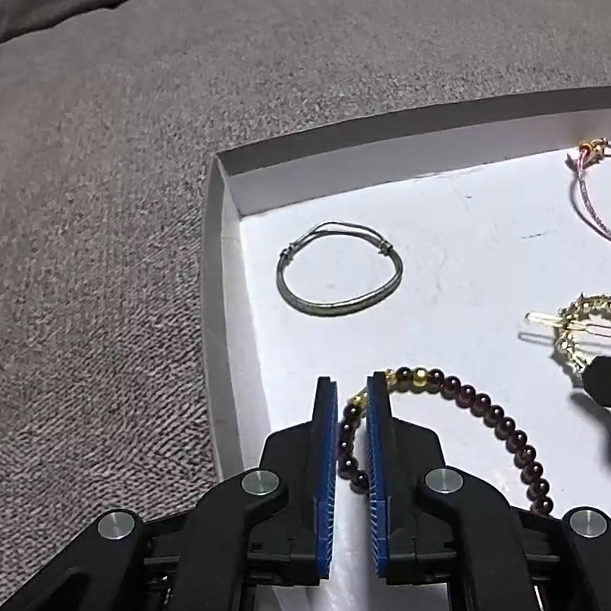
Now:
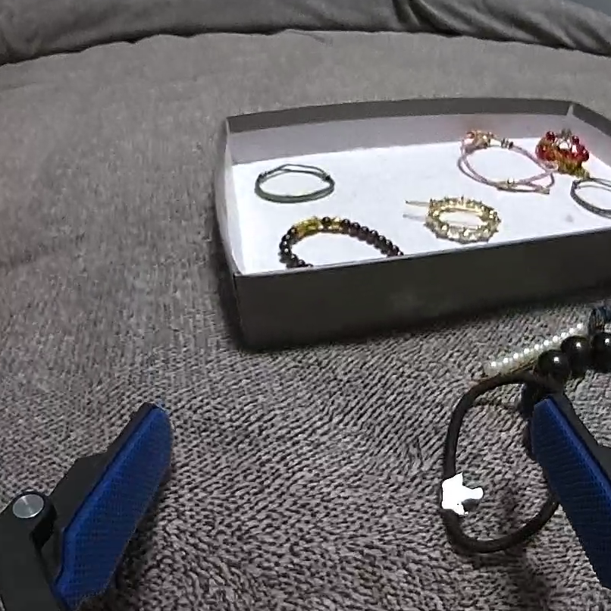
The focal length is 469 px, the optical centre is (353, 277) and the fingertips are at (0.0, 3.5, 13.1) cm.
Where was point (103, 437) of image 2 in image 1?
out of view
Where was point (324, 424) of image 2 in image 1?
out of view
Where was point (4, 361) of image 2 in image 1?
out of view
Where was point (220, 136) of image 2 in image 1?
[214, 177]
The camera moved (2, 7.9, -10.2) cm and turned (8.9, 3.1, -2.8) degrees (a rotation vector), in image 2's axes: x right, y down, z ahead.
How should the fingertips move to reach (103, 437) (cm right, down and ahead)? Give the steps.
Match in image 1: out of view, so can't triangulate
Estimated depth ~ 12.2 cm
Right of the camera ~ -7.6 cm
Down from the camera ~ 4.8 cm
Offset = (right, down, depth) - fingertips = (-7.6, 4.8, 12.2) - (0.0, 3.5, 13.1) = (-7.6, 1.3, -0.9) cm
Between the fingers? no
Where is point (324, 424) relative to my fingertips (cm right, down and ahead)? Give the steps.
Match in image 1: out of view, so can't triangulate
Estimated depth ~ 13.9 cm
Right of the camera = (x - centre x) * depth / focal length = (324 - 353) * 13.9 / 469 = -0.9 cm
Down from the camera = (y - centre y) * depth / focal length = (424 - 277) * 13.9 / 469 = 4.4 cm
Offset = (right, down, depth) - fingertips = (-0.9, 4.4, 13.9) - (0.0, 3.5, 13.1) = (-0.9, 0.9, 0.8) cm
Between the fingers? maybe
